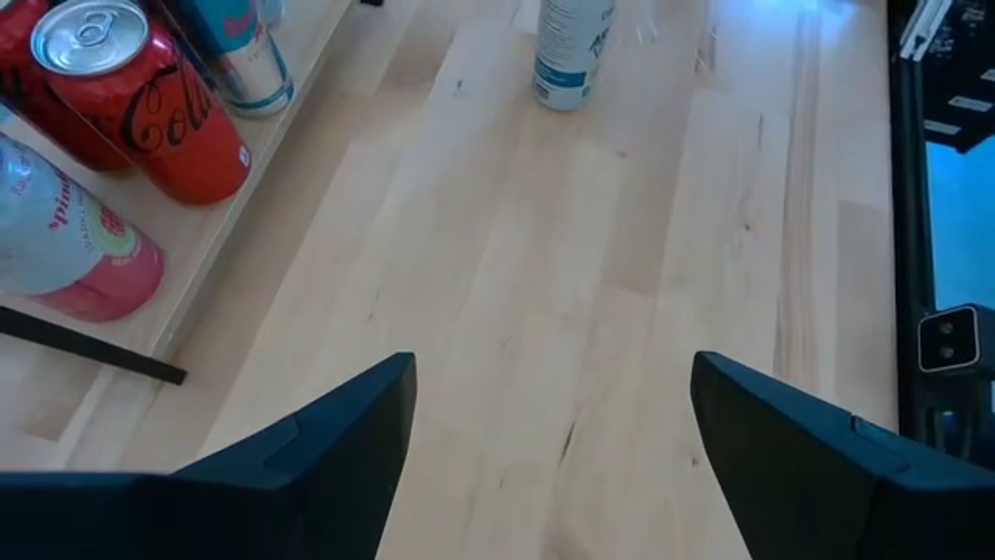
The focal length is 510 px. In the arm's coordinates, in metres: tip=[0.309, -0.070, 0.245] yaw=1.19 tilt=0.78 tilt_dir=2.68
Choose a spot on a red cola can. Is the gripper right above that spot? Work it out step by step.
Red cola can: pixel (122, 75)
Spot straight below the gripper: (492, 469)
Offset right in the image ≈ -0.197 m
Offset up in the image ≈ 0.174 m
Image right, in the arm's axes = (cos(yaw), sin(yaw)) = (cos(1.19), sin(1.19)) = (0.372, 0.928)
Image up, in the arm's axes = (-sin(yaw), cos(yaw)) = (-0.928, 0.372)
Move = offset right * image right + offset up * image up = -0.197 * (0.372, 0.928) + 0.174 * (-0.928, 0.372) = (-0.235, -0.118) m
Target = tip + move = (0.309, -0.070) + (-0.235, -0.118) = (0.074, -0.188) m
Distance to move = sqrt((-0.235)^2 + (-0.118)^2) = 0.263 m
Lined up (within 0.02 m)? 0.263 >= 0.02, so no
